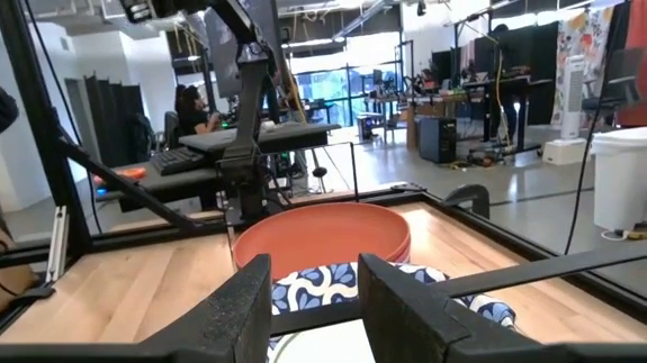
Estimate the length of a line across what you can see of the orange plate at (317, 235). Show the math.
Physical size ≈ 20.0 cm
Opposite edges: (234, 251), (407, 224)
Size in pixels = √((407 − 234)² + (251 − 224)²) = 175 px
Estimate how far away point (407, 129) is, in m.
5.366
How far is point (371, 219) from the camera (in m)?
0.461
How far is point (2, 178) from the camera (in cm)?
470.3
